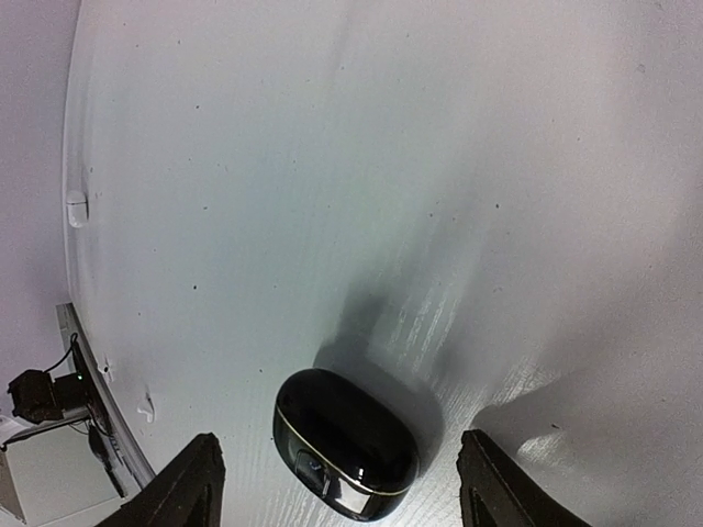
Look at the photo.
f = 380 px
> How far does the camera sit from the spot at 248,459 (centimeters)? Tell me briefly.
That's 18.7 cm.
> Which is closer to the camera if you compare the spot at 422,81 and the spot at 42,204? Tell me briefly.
The spot at 422,81 sits closer.
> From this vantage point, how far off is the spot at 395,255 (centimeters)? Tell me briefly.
That's 10.2 cm.
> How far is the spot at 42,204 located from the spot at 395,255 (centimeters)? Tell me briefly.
70.7 cm or so.
